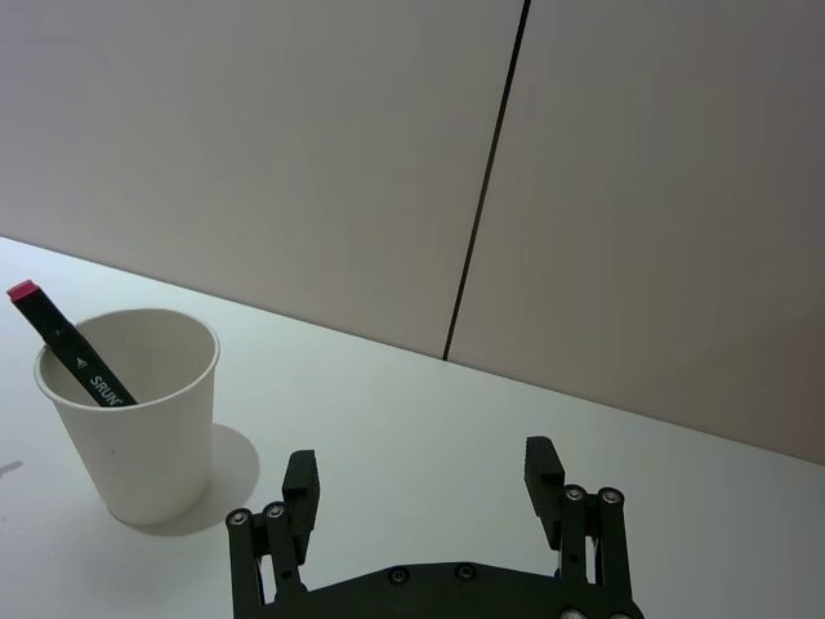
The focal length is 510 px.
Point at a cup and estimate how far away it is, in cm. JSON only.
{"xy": [130, 412], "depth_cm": 24.3}
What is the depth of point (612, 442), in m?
0.444
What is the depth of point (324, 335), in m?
0.494
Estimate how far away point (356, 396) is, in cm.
44.0
